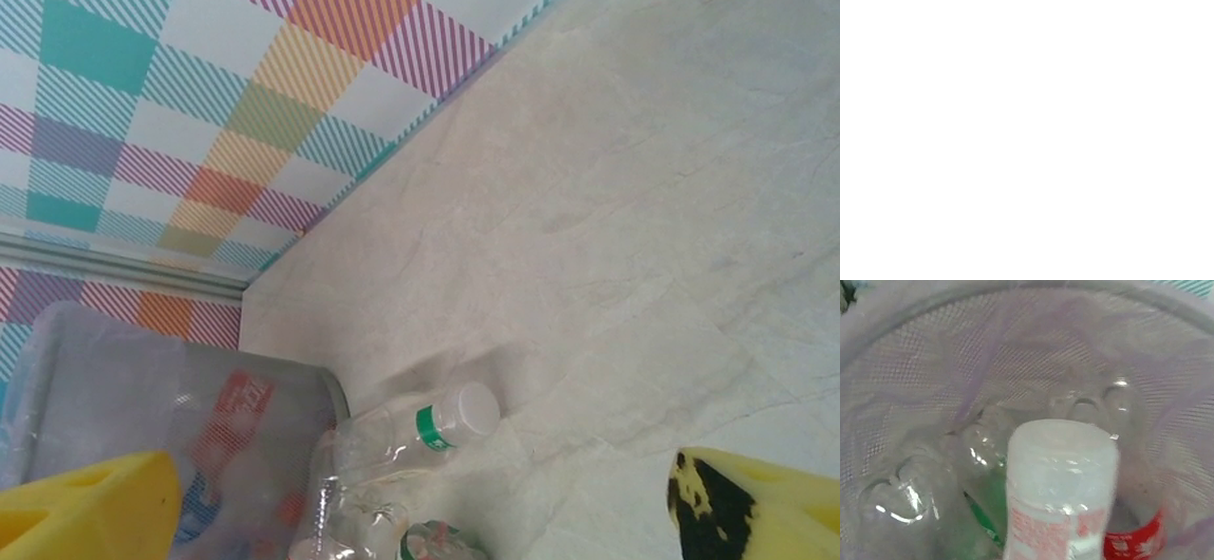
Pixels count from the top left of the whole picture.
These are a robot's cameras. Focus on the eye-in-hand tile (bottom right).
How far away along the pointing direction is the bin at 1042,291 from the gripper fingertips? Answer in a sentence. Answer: Along where the gripper points, the separation between its tips and the bin at 1042,291 is 15 centimetres.
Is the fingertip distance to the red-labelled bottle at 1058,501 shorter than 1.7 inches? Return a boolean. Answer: False
